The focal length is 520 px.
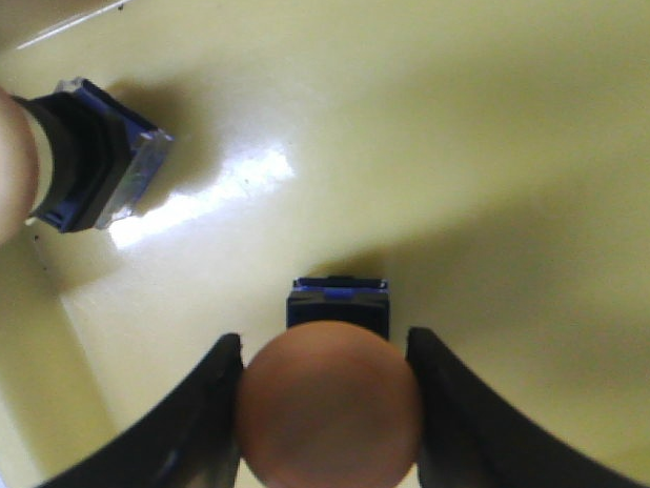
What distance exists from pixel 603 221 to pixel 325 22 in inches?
4.38

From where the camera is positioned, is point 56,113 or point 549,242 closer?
point 56,113

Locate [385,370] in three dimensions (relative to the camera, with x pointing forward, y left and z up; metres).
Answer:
(0.103, -0.012, -0.025)

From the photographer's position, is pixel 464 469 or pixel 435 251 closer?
pixel 464 469

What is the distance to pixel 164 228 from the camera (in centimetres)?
18.0

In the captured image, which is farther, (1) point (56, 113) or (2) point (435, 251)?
(2) point (435, 251)

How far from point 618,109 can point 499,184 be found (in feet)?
0.142

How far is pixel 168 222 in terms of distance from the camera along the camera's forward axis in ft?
0.590

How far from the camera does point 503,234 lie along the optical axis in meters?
0.174

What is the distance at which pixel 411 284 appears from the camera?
17.9 centimetres

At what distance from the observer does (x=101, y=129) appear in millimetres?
140

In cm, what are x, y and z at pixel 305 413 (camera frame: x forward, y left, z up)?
(10.0, 0.4, -3.2)

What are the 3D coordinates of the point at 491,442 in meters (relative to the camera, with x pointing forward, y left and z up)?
(0.073, -0.023, -0.027)

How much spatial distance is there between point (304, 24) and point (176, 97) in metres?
0.049

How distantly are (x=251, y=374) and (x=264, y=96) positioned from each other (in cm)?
10.1

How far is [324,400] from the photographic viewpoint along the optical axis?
0.100 meters

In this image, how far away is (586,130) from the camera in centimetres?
16.7

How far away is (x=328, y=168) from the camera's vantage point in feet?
0.571

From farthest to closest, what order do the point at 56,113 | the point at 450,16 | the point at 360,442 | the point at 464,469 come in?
the point at 450,16, the point at 56,113, the point at 360,442, the point at 464,469

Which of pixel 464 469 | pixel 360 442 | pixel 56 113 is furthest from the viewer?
pixel 56 113

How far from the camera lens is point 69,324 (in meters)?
0.188

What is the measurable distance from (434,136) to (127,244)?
0.367ft

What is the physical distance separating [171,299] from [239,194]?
4.5 centimetres
